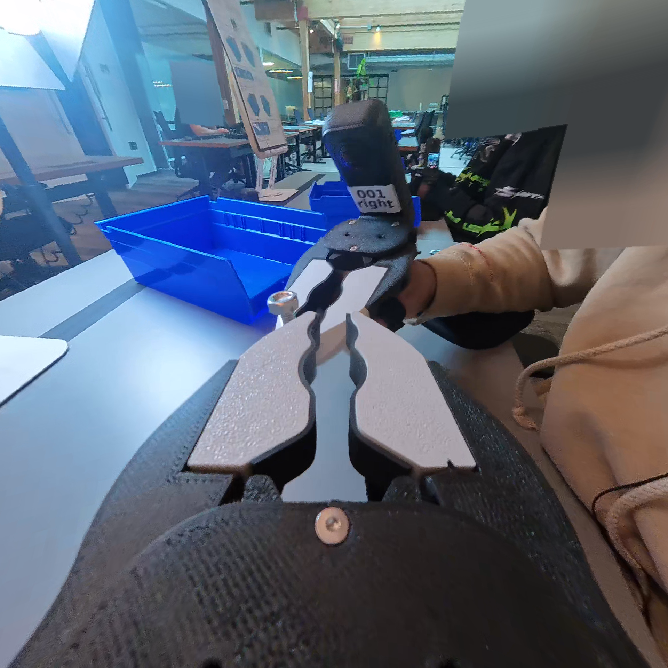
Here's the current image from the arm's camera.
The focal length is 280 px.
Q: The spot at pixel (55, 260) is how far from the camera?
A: Looks like 1.987 metres.
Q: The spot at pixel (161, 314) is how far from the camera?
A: Looks like 0.412 metres.
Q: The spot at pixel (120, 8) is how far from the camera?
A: Looks like 3.991 metres.
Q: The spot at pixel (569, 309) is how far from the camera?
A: Looks like 0.780 metres.
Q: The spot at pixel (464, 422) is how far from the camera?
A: Looks like 0.074 metres.
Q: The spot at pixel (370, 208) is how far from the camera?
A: Looks like 0.241 metres.
